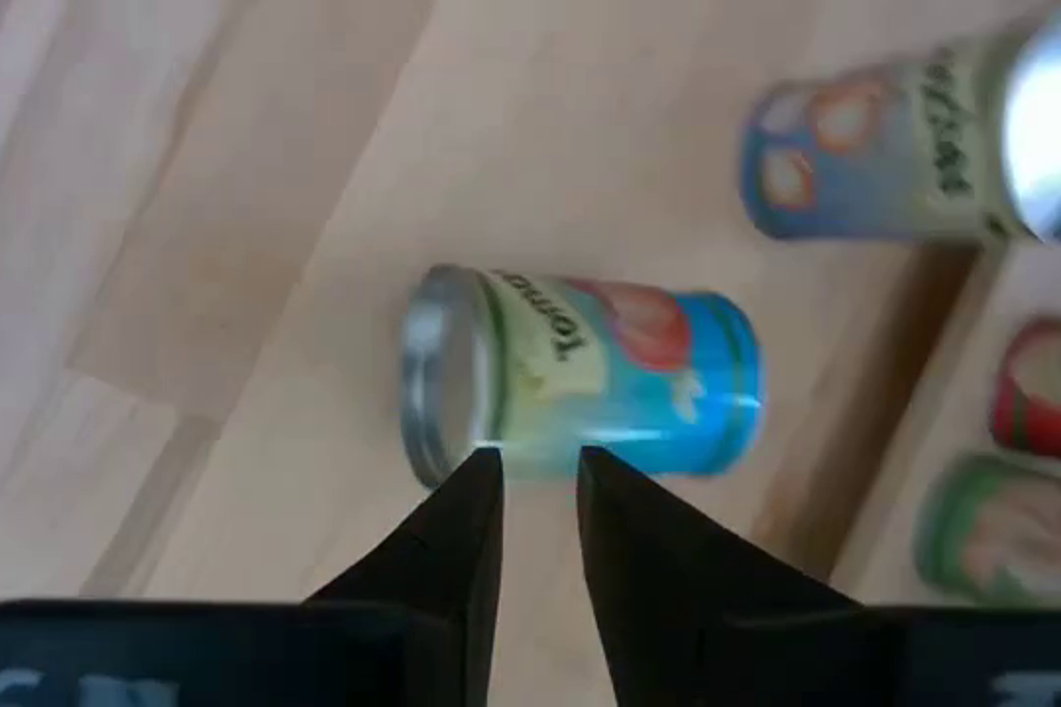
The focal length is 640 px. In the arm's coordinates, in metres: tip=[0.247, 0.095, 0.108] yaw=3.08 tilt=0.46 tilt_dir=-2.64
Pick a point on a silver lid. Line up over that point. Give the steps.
Silver lid: at (446, 356)
Spot straight below the gripper: (376, 384)
Error right in the image ≈ 0.009 m
Error up in the image ≈ 0.014 m
Image right, in the arm's axes = (cos(yaw), sin(yaw)) = (cos(3.08), sin(3.08)) = (-0.998, 0.062)
Image up, in the arm's axes = (-sin(yaw), cos(yaw)) = (-0.062, -0.998)
Move = error right · image right + error up · image up = 0.009 · (-0.998, 0.062) + 0.014 · (-0.062, -0.998) = (-0.010, -0.013) m
Target = tip + move = (0.247, 0.095) + (-0.010, -0.013) = (0.237, 0.082) m
Distance to move = √((-0.010)² + (-0.013)²) = 0.016 m
Lined up already (within 0.02 m)? 0.016 < 0.02, so yes
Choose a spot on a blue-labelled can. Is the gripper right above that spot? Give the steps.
Blue-labelled can: at (557, 364)
Spot straight below the gripper: (376, 384)
Error right in the image ≈ 0.033 m
Error up in the image ≈ 0.012 m
Image right, in the arm's axes = (cos(yaw), sin(yaw)) = (cos(3.08), sin(3.08)) = (-0.998, 0.062)
Image up, in the arm's axes = (-sin(yaw), cos(yaw)) = (-0.062, -0.998)
Move = error right · image right + error up · image up = 0.033 · (-0.998, 0.062) + 0.012 · (-0.062, -0.998) = (-0.034, -0.010) m
Target = tip + move = (0.247, 0.095) + (-0.034, -0.010) = (0.213, 0.085) m
Distance to move = √((-0.034)² + (-0.010)²) = 0.035 m
Lined up (within 0.02 m)? 0.035 ≥ 0.02, so no
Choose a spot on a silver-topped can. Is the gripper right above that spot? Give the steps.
Silver-topped can: at (936, 146)
Spot straight below the gripper: (376, 384)
Error right in the image ≈ 0.152 m
Error up in the image ≈ 0.074 m
Image right, in the arm's axes = (cos(yaw), sin(yaw)) = (cos(3.08), sin(3.08)) = (-0.998, 0.062)
Image up, in the arm's axes = (-sin(yaw), cos(yaw)) = (-0.062, -0.998)
Move = error right · image right + error up · image up = 0.152 · (-0.998, 0.062) + 0.074 · (-0.062, -0.998) = (-0.156, -0.064) m
Target = tip + move = (0.247, 0.095) + (-0.156, -0.064) = (0.091, 0.031) m
Distance to move = √((-0.156)² + (-0.064)²) = 0.169 m
Lined up (within 0.02 m)? 0.169 ≥ 0.02, so no
